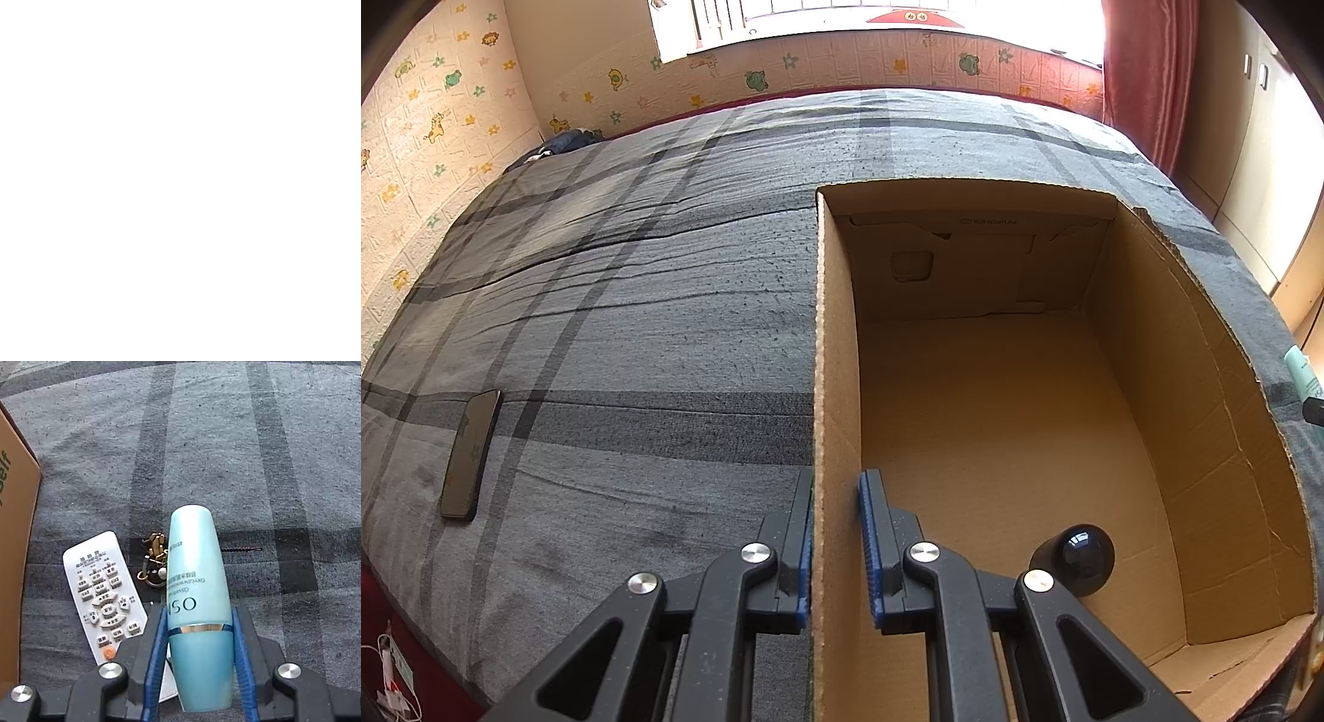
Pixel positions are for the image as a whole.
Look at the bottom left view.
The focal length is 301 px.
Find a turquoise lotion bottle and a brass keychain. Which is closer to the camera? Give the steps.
Turquoise lotion bottle: pixel (199, 588), depth ≈ 11.6 cm
Brass keychain: pixel (153, 559), depth ≈ 22.8 cm
Comparison: 11.6 < 22.8
Answer: turquoise lotion bottle
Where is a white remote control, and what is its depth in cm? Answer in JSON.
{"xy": [104, 592], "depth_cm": 20.5}
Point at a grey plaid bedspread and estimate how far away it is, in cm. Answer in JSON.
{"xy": [326, 491], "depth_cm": 24.3}
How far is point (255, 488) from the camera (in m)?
0.248
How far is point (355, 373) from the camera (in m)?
0.317
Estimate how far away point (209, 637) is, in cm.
10.8
